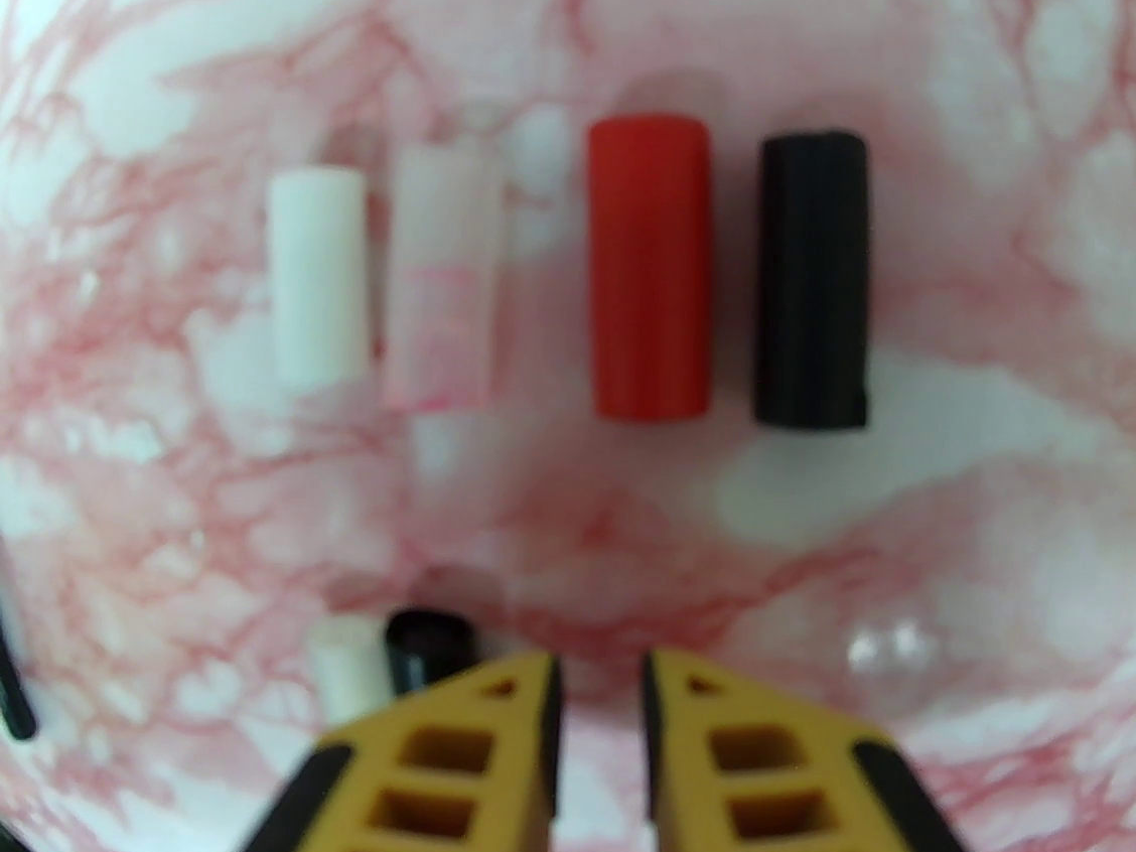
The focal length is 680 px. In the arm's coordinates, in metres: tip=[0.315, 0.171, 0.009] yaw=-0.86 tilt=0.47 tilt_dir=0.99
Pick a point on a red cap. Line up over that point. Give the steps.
Red cap: pixel (651, 163)
Spot straight below the gripper: (628, 656)
Offset right in the picture: about 0.005 m
Offset up in the picture: about 0.072 m
Picture right, in the arm's axes = (cos(yaw), sin(yaw)) = (cos(-0.86), sin(-0.86)) = (0.652, -0.758)
Picture up, in the arm's axes = (-sin(yaw), cos(yaw)) = (0.758, 0.652)
Move = offset right * picture right + offset up * picture up = 0.005 * (0.652, -0.758) + 0.072 * (0.758, 0.652) = (0.058, 0.043) m
Goal = tip + move = (0.315, 0.171) + (0.058, 0.043) = (0.373, 0.214) m
Distance to move = sqrt(0.058^2 + 0.043^2) = 0.072 m
Lined up to begin with (within 0.02 m)? 0.072 >= 0.02, so no
